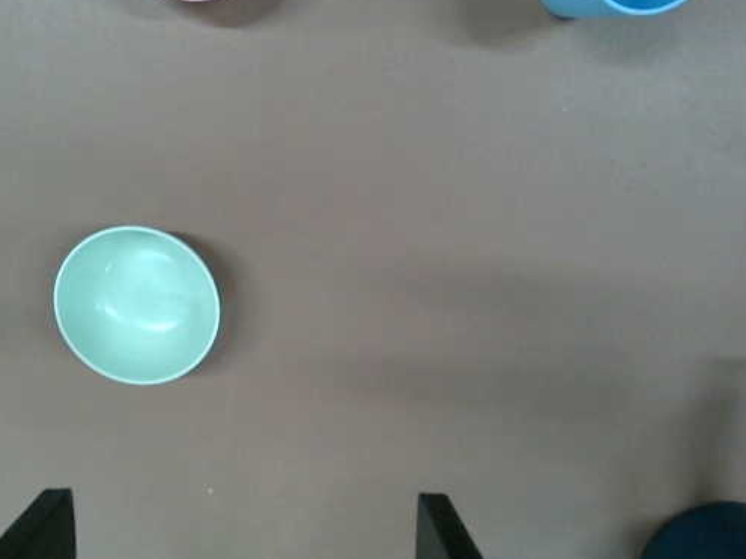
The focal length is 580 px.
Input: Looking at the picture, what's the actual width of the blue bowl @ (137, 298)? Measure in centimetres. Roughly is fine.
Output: It measures about 13 centimeters.
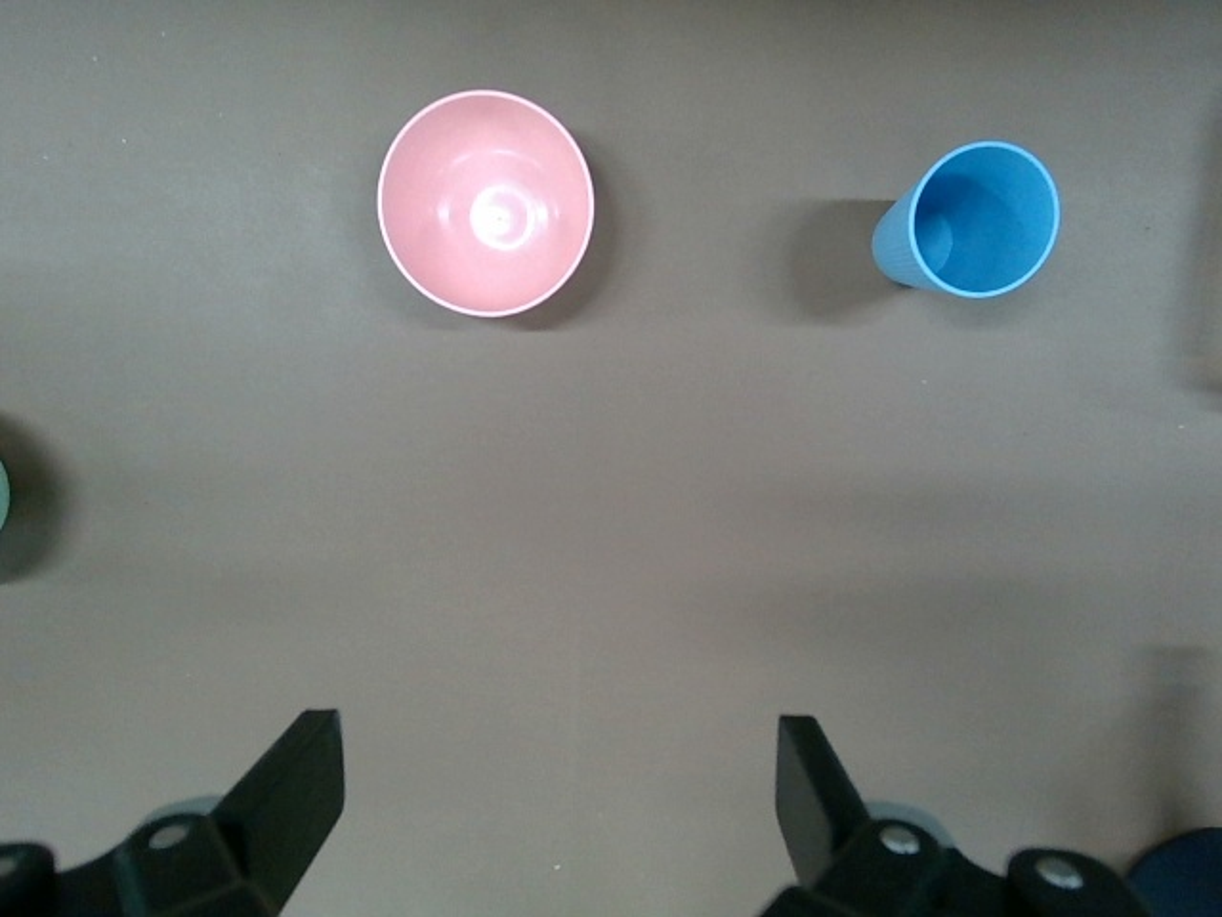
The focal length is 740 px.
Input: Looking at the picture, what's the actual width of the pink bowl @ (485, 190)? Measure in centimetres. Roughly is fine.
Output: It measures about 13 centimeters.
